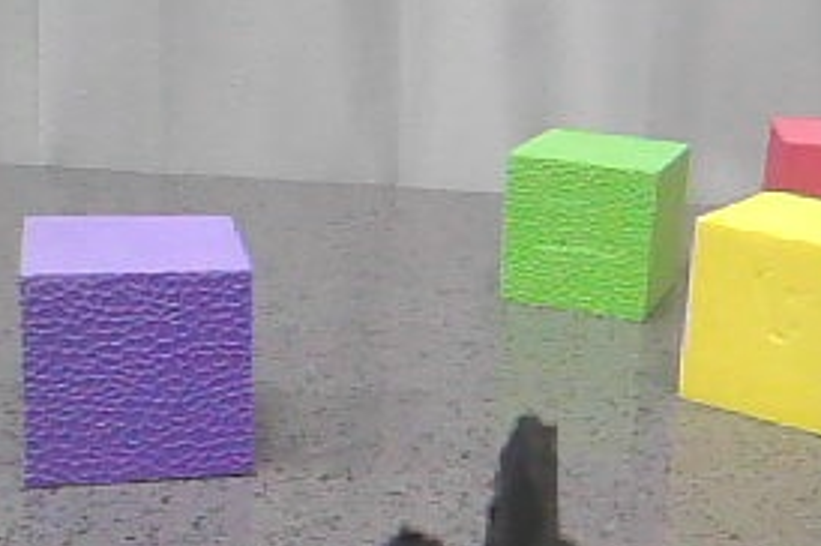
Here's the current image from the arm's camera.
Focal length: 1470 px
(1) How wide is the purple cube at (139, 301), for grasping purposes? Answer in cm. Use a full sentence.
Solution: The width of the purple cube at (139, 301) is 5.8 cm.
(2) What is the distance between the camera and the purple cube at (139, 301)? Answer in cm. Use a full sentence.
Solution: The depth of the purple cube at (139, 301) is 38.7 cm.
